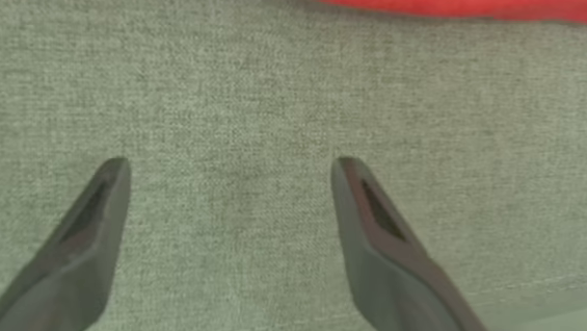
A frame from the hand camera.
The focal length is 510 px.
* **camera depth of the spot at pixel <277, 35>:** 124 millimeters.
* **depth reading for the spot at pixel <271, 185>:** 132 millimeters.
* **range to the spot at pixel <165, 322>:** 127 millimeters.
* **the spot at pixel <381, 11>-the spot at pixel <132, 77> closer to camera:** The spot at pixel <132, 77>.
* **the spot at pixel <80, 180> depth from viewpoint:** 109 millimeters.
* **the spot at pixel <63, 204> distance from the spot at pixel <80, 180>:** 7 millimeters.
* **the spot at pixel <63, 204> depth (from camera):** 109 millimeters.
